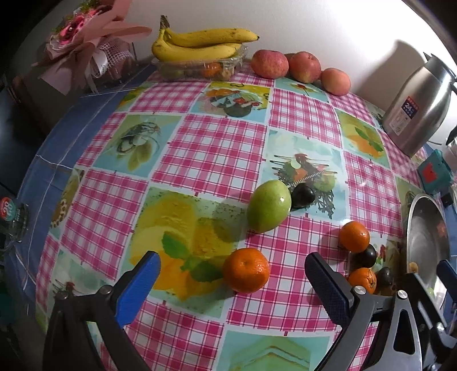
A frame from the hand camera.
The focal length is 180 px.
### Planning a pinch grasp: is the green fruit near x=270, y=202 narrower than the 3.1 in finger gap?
Yes.

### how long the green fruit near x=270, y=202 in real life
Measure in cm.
About 5.2 cm.

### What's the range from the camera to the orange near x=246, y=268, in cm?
About 12.9 cm.

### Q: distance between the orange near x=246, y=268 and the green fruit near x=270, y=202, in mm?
About 60 mm.

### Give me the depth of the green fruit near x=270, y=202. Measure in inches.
About 5.9 in.

